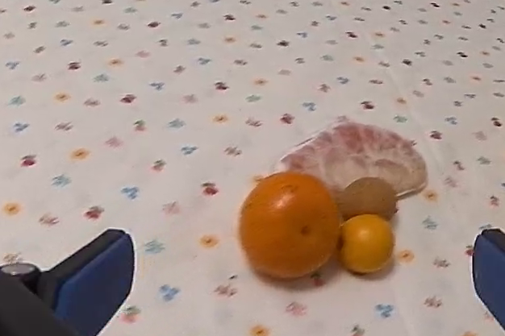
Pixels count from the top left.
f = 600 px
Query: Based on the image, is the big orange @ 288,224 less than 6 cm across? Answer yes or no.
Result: Yes.
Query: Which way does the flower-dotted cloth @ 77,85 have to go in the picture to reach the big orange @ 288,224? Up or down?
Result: Down.
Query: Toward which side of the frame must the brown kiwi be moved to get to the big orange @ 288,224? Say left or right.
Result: Left.
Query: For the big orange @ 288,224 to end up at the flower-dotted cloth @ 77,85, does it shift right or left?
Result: Left.
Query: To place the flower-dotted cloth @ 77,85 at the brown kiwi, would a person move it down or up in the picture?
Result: Down.
